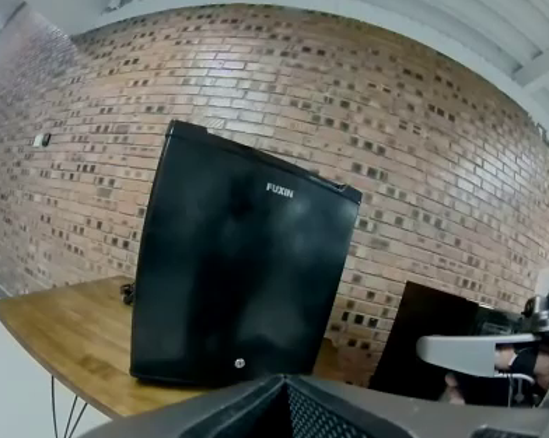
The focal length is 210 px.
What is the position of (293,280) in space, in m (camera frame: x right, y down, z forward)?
(0.037, 0.121, 0.402)

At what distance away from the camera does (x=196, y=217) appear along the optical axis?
33.7 cm

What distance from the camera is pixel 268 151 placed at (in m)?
0.970

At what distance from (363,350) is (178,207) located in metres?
1.007

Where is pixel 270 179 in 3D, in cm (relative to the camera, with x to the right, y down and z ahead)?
(-0.6, -7.0, 38.2)

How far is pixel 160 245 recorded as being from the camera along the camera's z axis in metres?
0.317

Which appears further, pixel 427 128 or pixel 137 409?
pixel 427 128

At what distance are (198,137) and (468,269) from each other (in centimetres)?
130.0

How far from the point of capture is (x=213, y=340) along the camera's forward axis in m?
0.339

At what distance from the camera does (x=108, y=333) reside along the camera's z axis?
41.6 centimetres

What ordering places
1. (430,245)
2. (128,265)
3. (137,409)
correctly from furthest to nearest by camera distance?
1. (128,265)
2. (430,245)
3. (137,409)

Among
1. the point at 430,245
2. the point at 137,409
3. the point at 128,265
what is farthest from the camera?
the point at 128,265

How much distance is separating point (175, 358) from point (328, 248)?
375 millimetres

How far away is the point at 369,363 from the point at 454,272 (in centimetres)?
64.3

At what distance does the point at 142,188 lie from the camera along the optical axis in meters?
0.997

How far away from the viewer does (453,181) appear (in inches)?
35.53

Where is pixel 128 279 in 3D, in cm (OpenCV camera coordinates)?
(-69.8, 25.9, 86.3)

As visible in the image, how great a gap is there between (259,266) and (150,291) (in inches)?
7.66

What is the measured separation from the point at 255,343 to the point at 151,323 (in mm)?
200

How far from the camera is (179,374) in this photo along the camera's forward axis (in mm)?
313

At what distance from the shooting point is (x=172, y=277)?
322 millimetres

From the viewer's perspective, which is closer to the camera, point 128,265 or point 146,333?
point 146,333

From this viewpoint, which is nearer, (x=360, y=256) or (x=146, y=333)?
(x=146, y=333)
